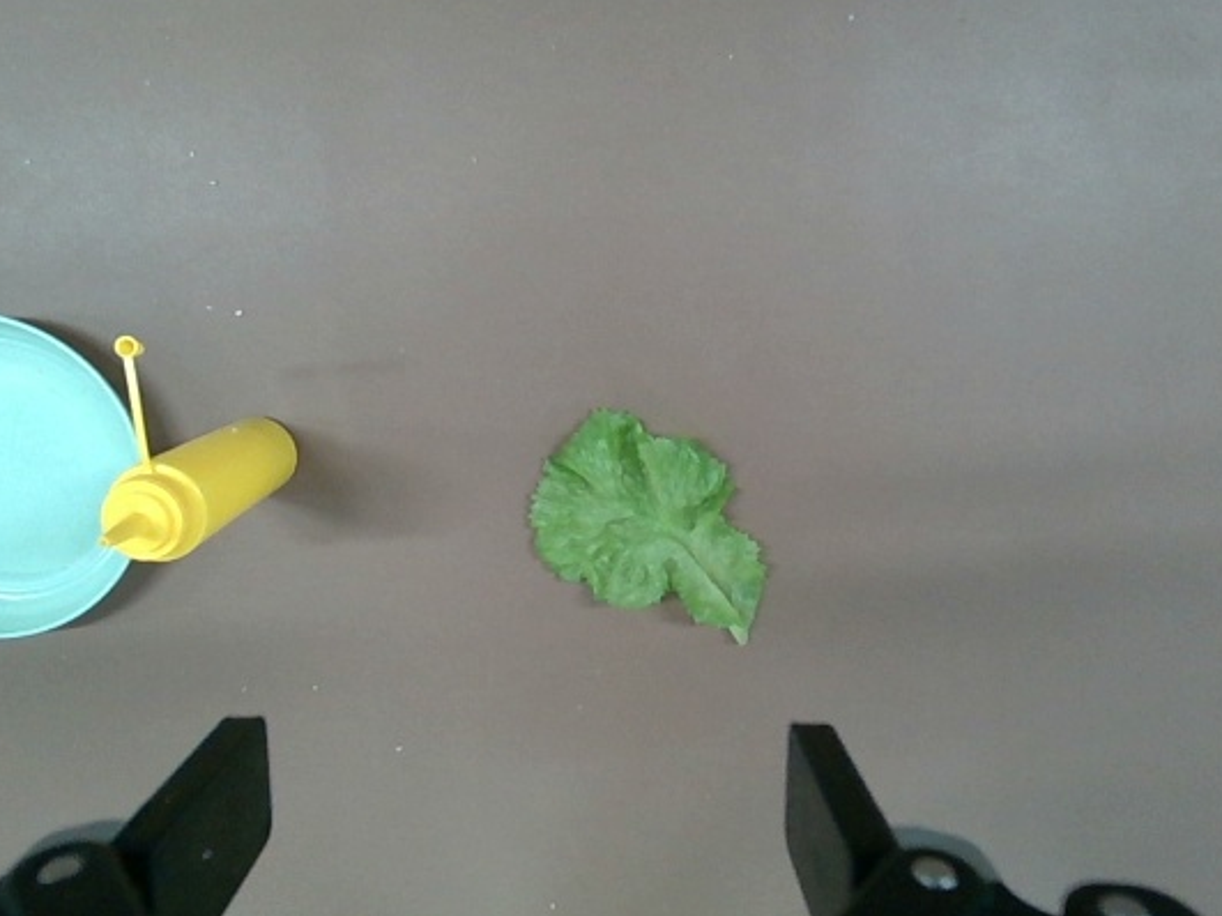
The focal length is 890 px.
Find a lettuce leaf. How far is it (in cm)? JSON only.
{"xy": [627, 521], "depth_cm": 54.3}
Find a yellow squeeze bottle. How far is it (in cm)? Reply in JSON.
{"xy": [182, 495], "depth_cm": 40.6}
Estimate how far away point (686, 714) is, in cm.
57.6
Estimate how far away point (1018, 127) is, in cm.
51.9
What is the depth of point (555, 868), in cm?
59.2
